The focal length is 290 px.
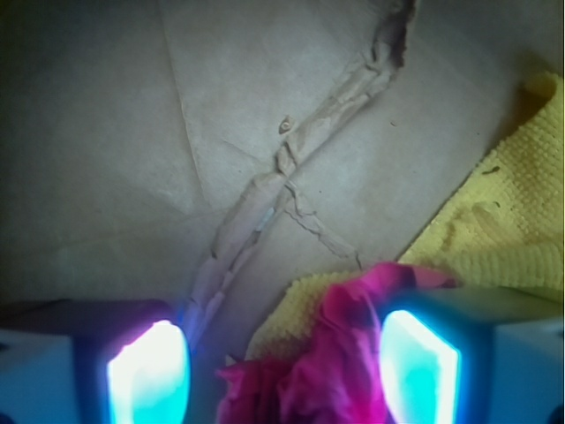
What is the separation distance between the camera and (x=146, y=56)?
7.1 centimetres

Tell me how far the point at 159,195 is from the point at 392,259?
64 millimetres

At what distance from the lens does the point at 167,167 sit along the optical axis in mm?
71

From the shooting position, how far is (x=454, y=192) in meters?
0.083

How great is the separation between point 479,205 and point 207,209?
7.5cm

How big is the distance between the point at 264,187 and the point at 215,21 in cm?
4.5

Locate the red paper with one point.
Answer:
[331,370]

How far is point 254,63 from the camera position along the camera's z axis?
7.3cm

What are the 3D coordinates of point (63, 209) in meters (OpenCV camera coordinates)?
(-0.050, -0.002, 0.068)

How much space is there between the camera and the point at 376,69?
0.073 metres

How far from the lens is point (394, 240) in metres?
0.080

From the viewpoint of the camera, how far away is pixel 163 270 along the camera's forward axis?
7.0cm

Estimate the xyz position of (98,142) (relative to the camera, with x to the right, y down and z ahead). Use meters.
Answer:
(-0.042, -0.018, 0.070)

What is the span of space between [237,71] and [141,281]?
57 mm

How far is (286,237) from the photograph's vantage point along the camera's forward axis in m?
0.075
